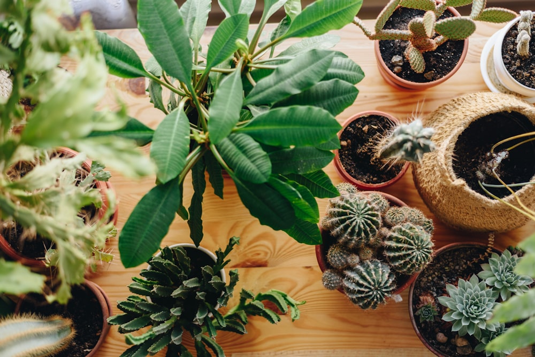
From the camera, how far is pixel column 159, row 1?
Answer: 508 mm
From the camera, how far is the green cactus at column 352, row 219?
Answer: 623 mm
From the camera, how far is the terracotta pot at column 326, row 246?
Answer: 687 mm
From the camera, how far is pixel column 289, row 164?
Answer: 547 mm
